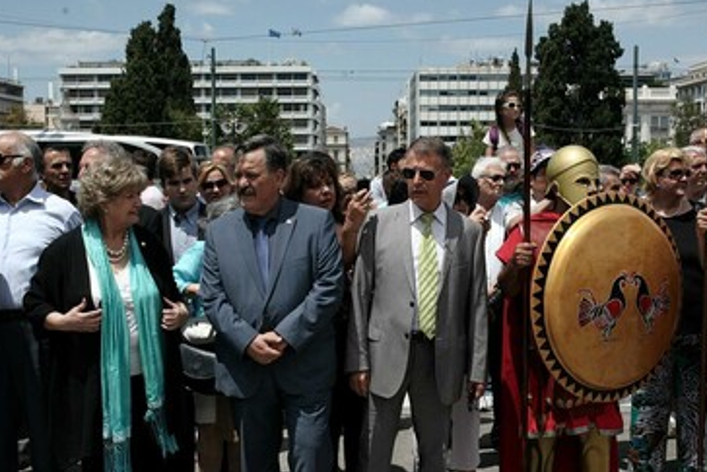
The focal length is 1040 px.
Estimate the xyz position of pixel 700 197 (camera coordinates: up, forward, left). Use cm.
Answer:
(27, 741, -247)

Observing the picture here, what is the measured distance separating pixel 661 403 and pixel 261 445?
2582 millimetres

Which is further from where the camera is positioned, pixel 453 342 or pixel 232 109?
pixel 232 109

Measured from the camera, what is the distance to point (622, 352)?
192 inches

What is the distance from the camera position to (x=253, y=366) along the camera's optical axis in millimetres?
4667

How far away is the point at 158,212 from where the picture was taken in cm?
608

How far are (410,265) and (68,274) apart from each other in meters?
1.56

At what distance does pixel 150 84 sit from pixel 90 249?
166ft

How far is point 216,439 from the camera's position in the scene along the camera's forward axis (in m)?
5.39

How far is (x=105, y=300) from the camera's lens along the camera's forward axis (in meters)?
4.63

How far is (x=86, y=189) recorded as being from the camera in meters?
4.71

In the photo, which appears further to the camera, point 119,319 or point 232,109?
point 232,109

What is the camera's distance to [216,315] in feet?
15.2

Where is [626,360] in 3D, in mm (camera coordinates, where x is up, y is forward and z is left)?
(-588, 4886, -1290)

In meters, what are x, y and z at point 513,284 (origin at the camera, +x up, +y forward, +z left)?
(-0.23, 4.91, -0.76)

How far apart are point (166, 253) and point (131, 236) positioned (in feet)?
0.67

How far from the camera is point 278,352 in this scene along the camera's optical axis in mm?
4507

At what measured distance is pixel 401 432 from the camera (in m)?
7.51

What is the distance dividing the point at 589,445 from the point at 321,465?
53.7 inches

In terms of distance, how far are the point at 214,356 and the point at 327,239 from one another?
0.79 metres
